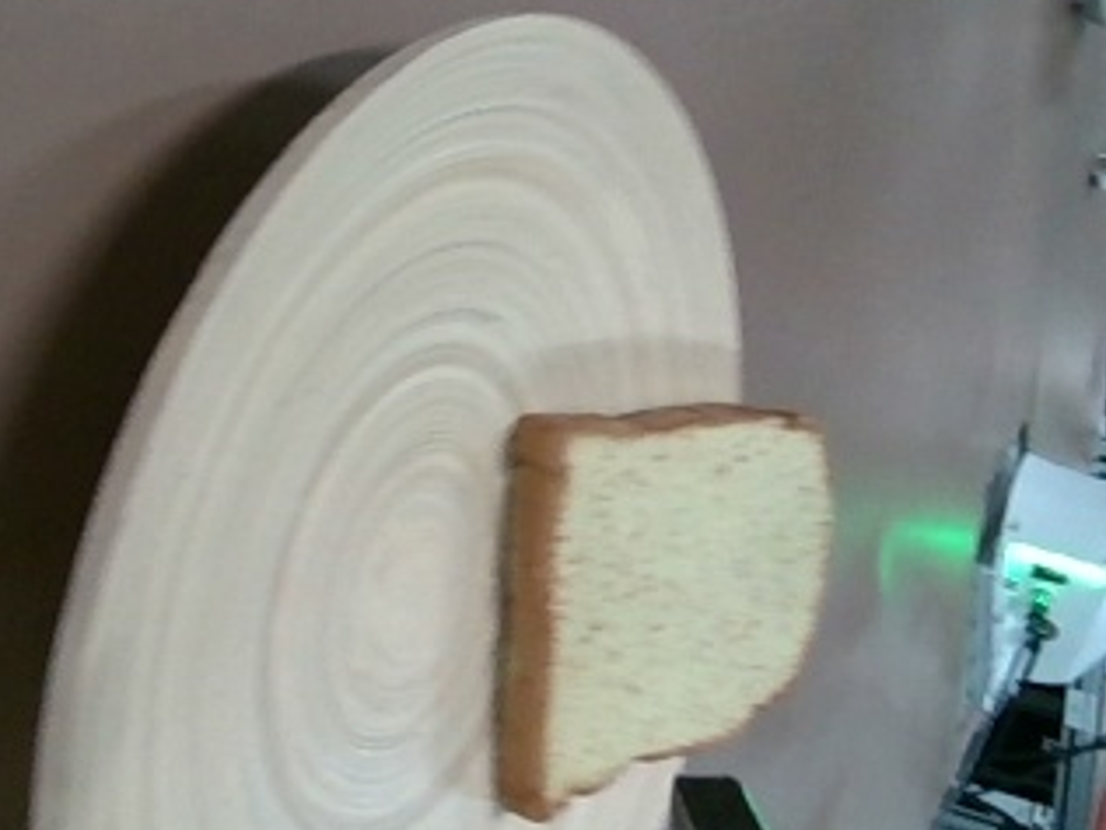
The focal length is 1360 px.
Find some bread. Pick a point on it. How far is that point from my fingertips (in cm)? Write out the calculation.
Where the fingertips would meet: at (303, 811), depth ≈ 16.4 cm
Bread: at (670, 530), depth ≈ 41.2 cm
Forward = object depth − fingertip depth = 41.2 − 16.4 = 24.8 cm
Right of the fingertips ≈ 9.6 cm
Down from the fingertips ≈ 0.8 cm
Distance = √(forward² + right² + down²) = √(24.8² + 9.6² + 0.8²) = 26.6 cm
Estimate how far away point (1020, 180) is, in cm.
107.3
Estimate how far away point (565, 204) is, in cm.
36.4
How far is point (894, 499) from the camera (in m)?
0.847
